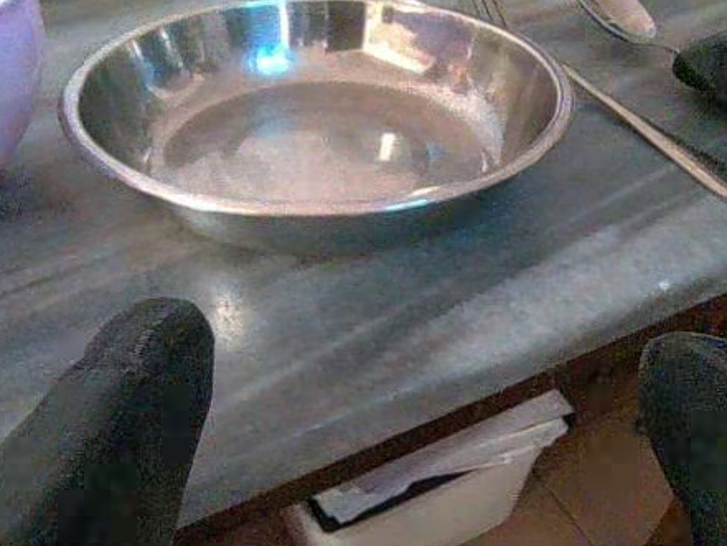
Question: Estimate the camera's range to the spot at (665,342). Measure in cm.
Answer: 9.7 centimetres

Question: Camera distance of the spot at (239,353) in cm?
Answer: 16.7 centimetres

Question: The spot at (317,119) is how far from the camera in cm?
Answer: 25.1 centimetres

Question: When you look at this picture and think about how far things are from the camera, which would you say is nearer, the spot at (389,502) or the spot at (84,251)?
Answer: the spot at (84,251)

